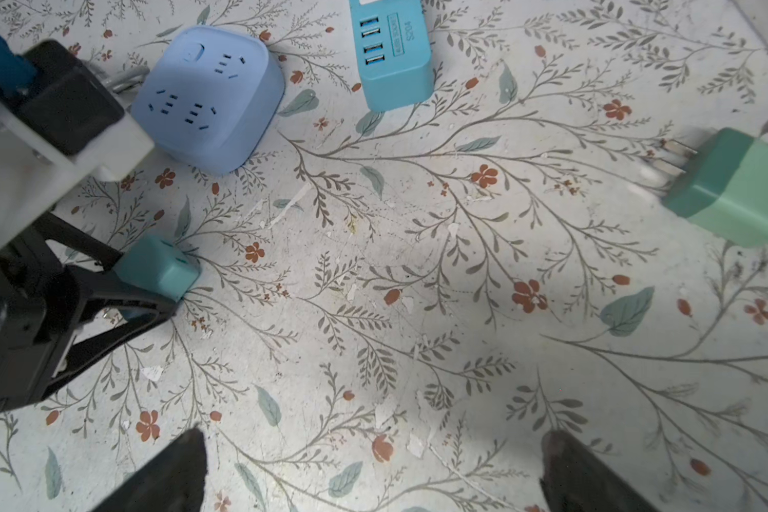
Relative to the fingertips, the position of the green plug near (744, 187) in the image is higher.
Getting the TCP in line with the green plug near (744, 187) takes 18.2 centimetres to the right and 3.8 centimetres up.
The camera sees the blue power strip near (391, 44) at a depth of 22.9 centimetres.
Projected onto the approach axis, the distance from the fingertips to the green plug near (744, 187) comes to 9.9 centimetres.
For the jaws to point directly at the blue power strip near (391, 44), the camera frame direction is up.
